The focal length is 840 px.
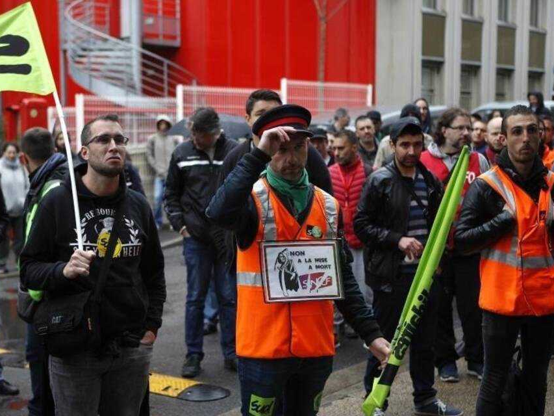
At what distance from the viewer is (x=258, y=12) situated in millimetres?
24792

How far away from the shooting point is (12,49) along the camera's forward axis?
14.5 feet

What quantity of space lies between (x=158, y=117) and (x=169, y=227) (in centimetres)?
222

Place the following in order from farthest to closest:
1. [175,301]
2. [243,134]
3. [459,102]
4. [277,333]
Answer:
[459,102]
[243,134]
[175,301]
[277,333]

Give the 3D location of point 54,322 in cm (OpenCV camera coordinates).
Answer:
(-102, 52, 385)

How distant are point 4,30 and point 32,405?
2.45 m

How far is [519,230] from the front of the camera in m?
4.67

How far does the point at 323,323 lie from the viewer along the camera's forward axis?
3870 millimetres

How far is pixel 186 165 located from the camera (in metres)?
7.14

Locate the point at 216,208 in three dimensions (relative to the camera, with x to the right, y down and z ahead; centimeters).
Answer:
(-26, 0, 367)

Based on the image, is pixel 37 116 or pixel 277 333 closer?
pixel 277 333

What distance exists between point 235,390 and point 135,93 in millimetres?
16242

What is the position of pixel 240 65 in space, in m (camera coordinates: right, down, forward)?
(-1.06, -4.14, 24.61)

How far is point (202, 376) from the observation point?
6848 millimetres

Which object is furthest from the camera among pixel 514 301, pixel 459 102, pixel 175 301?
pixel 459 102

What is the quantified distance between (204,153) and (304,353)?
3612 mm

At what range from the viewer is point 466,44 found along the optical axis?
99.7 feet

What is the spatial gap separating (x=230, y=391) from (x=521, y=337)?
2.49 meters

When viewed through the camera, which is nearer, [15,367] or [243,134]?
[15,367]

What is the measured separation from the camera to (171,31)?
24.4 m

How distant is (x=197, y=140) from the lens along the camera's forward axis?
704 centimetres

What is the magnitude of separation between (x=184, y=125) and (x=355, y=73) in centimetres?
1810

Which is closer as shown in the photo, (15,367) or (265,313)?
(265,313)
